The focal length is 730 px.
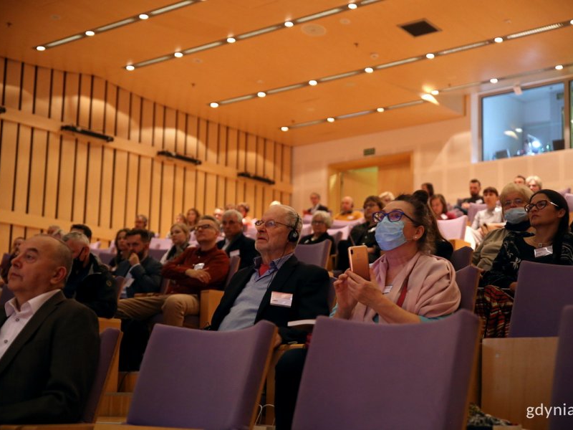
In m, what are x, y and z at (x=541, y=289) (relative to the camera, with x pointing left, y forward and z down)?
(-0.98, 2.79, 0.29)

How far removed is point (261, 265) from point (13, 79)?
28.4 ft

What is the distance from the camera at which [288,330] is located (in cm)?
295

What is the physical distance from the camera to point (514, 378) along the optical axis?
241 cm

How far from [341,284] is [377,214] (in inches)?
16.7

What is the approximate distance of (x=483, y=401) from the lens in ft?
8.12

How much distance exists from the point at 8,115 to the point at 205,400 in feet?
31.7

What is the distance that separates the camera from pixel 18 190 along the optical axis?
10.8m

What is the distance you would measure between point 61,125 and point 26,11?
8.52ft

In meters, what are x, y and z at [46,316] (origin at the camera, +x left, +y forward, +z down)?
(0.76, 2.30, 0.32)

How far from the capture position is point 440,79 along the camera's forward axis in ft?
37.4

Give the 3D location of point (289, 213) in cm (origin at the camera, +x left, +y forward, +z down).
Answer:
(-1, 357, -1)

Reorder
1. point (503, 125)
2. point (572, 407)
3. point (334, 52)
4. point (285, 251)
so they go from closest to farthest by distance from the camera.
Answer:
point (572, 407)
point (285, 251)
point (334, 52)
point (503, 125)

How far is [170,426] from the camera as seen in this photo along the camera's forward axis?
2.15 meters

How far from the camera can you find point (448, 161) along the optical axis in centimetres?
1309

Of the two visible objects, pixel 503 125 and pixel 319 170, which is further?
pixel 319 170

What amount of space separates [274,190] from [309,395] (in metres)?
13.1

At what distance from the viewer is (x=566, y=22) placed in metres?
9.26

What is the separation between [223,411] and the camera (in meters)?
2.03

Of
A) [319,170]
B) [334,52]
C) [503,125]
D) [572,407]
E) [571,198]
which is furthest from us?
[319,170]

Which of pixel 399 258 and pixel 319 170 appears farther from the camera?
pixel 319 170

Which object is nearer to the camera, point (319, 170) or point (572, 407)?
point (572, 407)

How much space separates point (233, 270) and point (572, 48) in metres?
7.30
